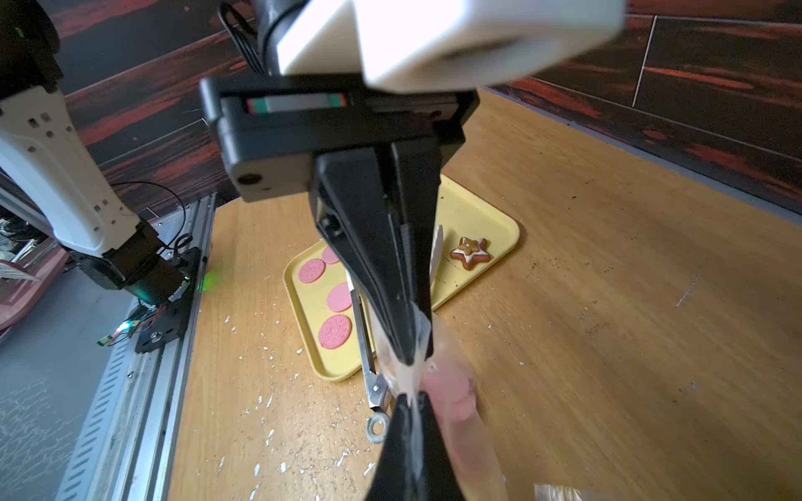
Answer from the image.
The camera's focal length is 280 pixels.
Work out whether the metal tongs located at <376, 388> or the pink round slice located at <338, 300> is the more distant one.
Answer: The pink round slice.
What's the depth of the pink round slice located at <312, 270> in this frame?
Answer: Roughly 434mm.
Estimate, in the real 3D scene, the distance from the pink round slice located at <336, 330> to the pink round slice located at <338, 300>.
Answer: Roughly 43mm.
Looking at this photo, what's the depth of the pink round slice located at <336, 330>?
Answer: Roughly 352mm.
